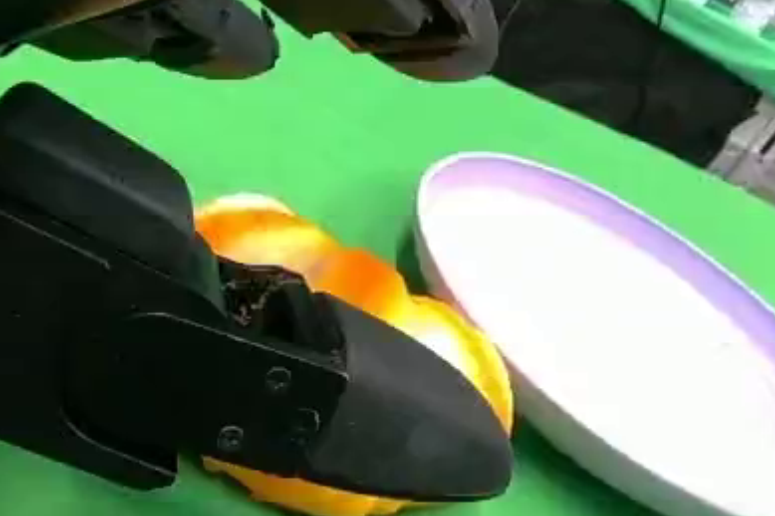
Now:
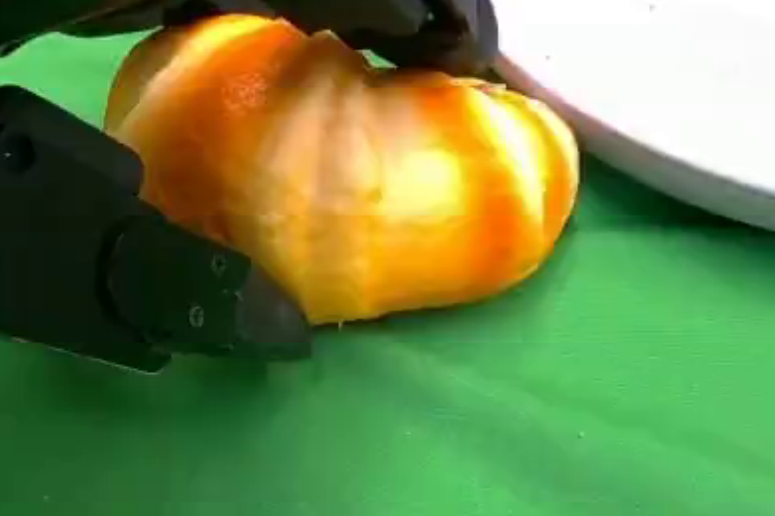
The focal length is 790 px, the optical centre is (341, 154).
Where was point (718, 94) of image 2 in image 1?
[585, 362]
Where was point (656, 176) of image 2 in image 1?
[540, 414]
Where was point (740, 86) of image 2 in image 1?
[601, 361]
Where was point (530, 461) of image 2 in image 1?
out of view
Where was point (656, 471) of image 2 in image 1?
out of view
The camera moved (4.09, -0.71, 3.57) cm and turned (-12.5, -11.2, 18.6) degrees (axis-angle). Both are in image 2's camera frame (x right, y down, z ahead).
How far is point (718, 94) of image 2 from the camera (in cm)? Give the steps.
Same point in image 1: (585, 362)
Lens distortion: small
With the camera's turn undone = (585, 362) rotated by (12.5, 11.2, -18.6) degrees = (788, 78)
Shift in x = 788 − 718 = 70 px
Pixels from centre = 788 − 341 = 447 px
Depth = (focal length × move right − pixels from centre × move ahead) / shift = (790 × 4.09 − 447 × 3.57) / 70 = (3231.1 − 1595.79) / 70 = 1635.31 / 70 = 23.4 cm
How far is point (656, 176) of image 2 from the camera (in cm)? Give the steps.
Same point in image 1: (540, 414)
Lens distortion: small
With the camera's turn undone = (540, 414) rotated by (12.5, 11.2, -18.6) degrees = (751, 144)
Shift in x = 751 − 656 = 95 px
Pixels from centre = 751 − 341 = 410 px
Depth = (focal length × move right − pixels from centre × move ahead) / shift = (790 × 4.09 − 410 × 3.57) / 95 = (3231.1 − 1463.7) / 95 = 1767.4 / 95 = 18.6 cm
